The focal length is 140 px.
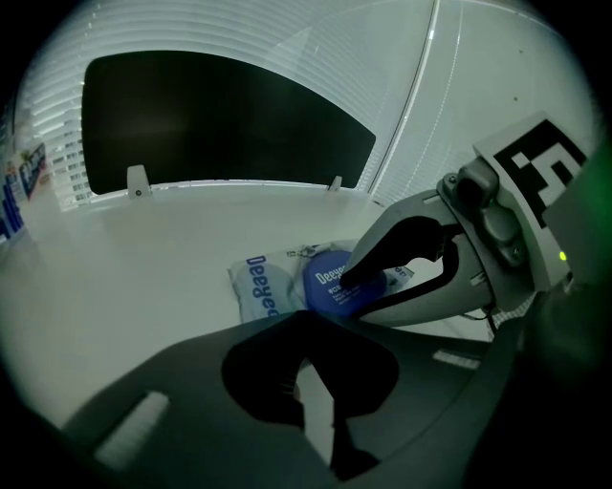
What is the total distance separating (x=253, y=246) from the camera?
0.556 feet

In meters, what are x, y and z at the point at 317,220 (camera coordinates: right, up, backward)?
(0.023, 0.045, -0.273)

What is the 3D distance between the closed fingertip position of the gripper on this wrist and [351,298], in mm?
36

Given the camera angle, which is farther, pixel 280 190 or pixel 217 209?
pixel 280 190

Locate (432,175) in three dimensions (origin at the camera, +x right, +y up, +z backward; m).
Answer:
(0.574, 0.310, -0.492)

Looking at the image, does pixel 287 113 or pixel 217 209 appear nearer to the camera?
pixel 217 209

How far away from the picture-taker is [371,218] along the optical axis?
15.13 inches

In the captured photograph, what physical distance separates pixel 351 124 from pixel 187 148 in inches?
16.88

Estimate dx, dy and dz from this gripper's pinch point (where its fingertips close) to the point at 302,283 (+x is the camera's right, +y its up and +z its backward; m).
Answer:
(-0.011, 0.016, -0.023)

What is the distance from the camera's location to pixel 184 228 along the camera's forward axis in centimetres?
15.3

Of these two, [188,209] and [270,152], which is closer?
[188,209]

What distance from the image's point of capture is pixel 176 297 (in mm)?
93

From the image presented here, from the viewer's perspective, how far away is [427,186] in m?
0.52

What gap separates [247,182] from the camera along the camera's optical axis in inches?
12.30

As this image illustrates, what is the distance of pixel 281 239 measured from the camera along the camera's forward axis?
7.73 inches

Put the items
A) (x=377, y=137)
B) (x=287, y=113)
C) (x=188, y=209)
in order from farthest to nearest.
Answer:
(x=377, y=137) > (x=287, y=113) > (x=188, y=209)

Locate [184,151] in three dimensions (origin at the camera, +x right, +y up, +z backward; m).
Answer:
(-0.215, 0.163, -0.183)

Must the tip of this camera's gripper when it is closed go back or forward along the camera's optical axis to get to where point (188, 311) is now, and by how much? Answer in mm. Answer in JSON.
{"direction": "back", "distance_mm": 21}

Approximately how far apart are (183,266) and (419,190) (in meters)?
0.84

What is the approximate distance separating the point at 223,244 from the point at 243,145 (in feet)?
0.72

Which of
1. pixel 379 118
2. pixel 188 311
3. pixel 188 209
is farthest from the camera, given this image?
pixel 379 118

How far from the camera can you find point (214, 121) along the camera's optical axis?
18.3 cm

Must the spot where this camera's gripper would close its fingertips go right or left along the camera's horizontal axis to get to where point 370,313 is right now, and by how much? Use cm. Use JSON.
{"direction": "right", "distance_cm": 3.9}

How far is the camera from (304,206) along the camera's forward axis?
305mm

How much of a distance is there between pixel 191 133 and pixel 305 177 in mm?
296

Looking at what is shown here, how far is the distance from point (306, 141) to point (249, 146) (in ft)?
0.48

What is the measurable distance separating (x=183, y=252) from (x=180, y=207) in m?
0.11
